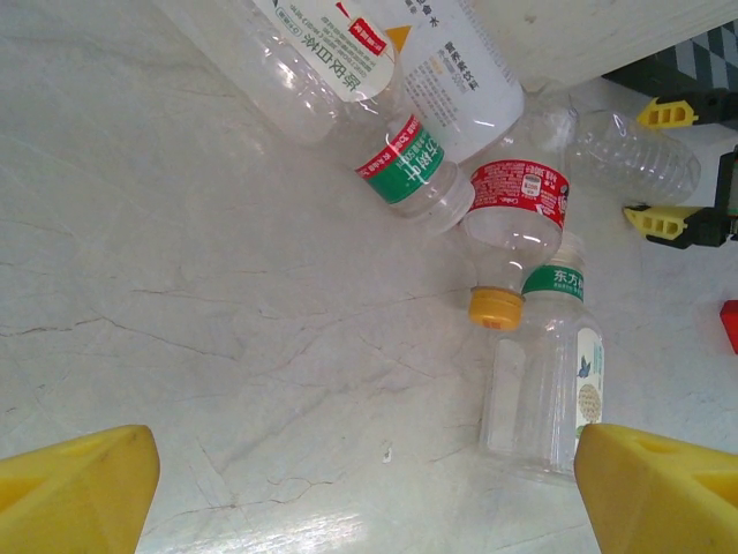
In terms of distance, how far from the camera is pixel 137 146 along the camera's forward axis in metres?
0.202

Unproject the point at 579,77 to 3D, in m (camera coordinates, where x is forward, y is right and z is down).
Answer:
(0.298, 0.144, -0.133)

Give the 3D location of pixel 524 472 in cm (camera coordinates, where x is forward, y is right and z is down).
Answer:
(30.4, 10.9, 13.1)

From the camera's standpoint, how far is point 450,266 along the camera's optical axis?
11.66 inches

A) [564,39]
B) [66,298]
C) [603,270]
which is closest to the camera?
[66,298]

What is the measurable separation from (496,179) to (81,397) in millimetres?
237

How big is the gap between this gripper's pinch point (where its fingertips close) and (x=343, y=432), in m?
0.157

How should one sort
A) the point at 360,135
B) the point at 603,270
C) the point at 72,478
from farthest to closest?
the point at 603,270
the point at 360,135
the point at 72,478

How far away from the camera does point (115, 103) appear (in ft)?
0.653

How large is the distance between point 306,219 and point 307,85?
74 mm

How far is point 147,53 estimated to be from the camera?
0.684 feet

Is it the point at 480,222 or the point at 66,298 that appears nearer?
the point at 66,298

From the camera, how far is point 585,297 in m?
0.375

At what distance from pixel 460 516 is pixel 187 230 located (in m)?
0.232

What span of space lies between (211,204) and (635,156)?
1.157 ft

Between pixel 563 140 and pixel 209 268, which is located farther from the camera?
pixel 563 140

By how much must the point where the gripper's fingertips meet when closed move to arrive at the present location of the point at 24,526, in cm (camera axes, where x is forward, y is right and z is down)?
(-3.4, -4.5, -0.3)

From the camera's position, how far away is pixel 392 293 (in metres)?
0.269

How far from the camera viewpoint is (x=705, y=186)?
52.6cm

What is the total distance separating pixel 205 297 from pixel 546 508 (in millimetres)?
280

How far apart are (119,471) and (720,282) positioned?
0.640 m

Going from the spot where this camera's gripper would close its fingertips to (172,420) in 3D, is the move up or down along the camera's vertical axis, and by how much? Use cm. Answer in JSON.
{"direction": "down", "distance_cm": 2.7}

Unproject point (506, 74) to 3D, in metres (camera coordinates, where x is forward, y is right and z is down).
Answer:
(0.239, 0.077, -0.109)

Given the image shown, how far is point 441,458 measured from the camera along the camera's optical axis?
27.5 centimetres

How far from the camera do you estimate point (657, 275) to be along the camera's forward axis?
445 mm

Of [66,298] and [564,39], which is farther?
[564,39]

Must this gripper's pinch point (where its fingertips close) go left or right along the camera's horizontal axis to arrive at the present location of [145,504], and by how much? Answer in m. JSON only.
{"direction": "left", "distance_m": 0.044}
